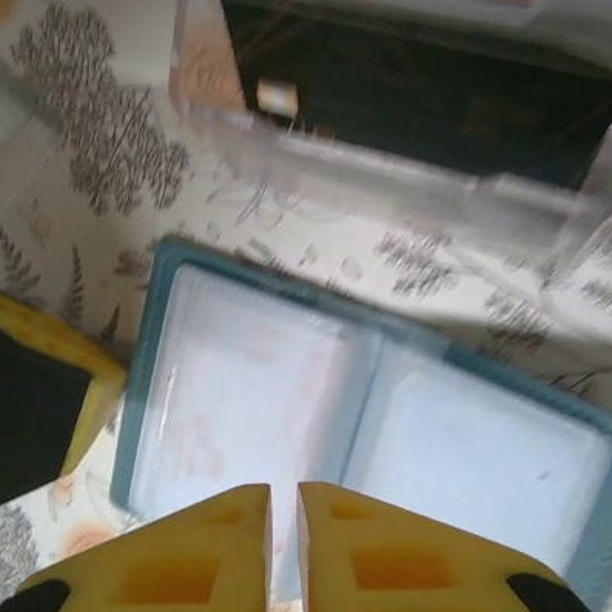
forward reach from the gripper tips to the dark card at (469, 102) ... 6.2 centimetres
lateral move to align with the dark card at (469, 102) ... right by 4.0 centimetres
